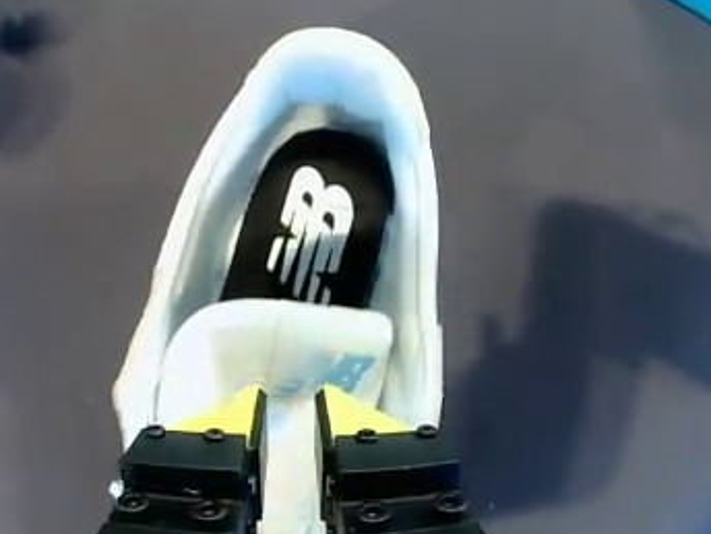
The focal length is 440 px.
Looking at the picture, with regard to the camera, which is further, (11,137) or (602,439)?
(602,439)

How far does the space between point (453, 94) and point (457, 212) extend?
0.227 feet

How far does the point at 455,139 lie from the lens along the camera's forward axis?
0.23m

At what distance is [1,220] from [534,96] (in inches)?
13.21

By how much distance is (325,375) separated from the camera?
0.13 meters

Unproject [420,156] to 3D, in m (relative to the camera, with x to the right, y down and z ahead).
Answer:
(0.020, -0.033, 0.127)

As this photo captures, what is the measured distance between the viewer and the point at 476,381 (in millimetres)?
223

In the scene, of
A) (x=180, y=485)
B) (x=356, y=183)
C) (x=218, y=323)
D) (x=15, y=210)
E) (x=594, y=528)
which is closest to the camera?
(x=180, y=485)

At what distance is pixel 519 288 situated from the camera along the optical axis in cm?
23.0

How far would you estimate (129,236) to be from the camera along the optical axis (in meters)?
0.21

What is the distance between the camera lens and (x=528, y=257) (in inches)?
9.11

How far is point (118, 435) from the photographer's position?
19.8cm

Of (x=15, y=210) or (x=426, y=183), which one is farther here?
(x=15, y=210)

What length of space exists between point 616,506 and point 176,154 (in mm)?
363

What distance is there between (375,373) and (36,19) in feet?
1.01

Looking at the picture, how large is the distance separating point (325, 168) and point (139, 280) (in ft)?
0.38

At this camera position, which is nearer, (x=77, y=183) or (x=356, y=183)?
(x=356, y=183)

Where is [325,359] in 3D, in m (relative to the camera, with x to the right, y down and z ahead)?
(-0.009, 0.028, 0.132)

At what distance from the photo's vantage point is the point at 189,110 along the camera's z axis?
21.4cm

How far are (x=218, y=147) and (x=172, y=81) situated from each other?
0.398ft

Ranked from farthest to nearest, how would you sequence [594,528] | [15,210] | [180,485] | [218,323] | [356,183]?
[594,528] → [15,210] → [356,183] → [218,323] → [180,485]

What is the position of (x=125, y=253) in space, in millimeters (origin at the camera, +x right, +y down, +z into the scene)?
(-120, -5, 205)

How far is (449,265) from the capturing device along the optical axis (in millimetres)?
225
